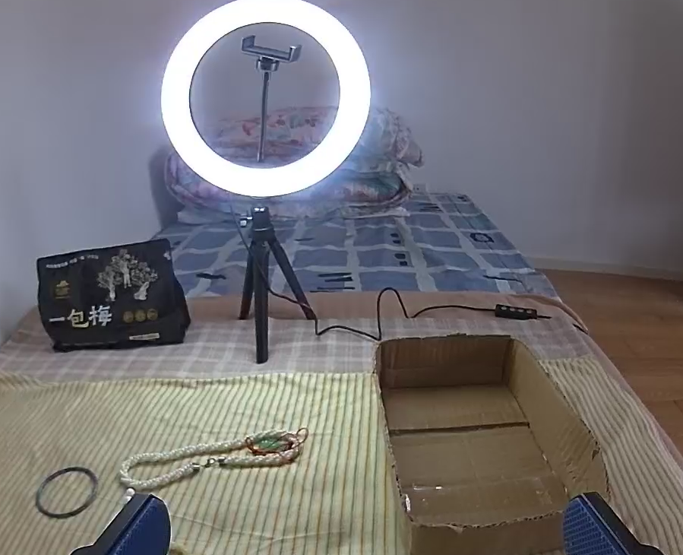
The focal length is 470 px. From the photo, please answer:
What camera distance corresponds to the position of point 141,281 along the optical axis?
0.640m

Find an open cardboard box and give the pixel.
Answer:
[483, 524]

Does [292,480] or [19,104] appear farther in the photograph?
[19,104]

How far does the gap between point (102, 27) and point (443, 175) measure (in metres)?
1.328

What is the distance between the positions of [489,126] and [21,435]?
5.803 ft

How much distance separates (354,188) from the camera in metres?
1.361

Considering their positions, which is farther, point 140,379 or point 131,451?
point 140,379

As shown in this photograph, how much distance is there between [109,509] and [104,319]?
0.345 metres

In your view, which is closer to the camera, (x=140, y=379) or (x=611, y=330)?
(x=140, y=379)

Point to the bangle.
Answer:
[69,490]

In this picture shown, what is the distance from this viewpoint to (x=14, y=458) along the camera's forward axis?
408 mm

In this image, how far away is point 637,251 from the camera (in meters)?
1.834

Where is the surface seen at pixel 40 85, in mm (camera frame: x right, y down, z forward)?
(-599, -414, 745)

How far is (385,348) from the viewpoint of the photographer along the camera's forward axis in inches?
20.17

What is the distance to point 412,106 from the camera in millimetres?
1709

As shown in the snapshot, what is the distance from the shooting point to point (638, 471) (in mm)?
373

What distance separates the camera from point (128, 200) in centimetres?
118.4

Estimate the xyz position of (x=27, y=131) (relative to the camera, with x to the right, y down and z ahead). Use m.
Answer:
(-0.598, -0.309, 0.725)

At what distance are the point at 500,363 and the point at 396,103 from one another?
141.6cm
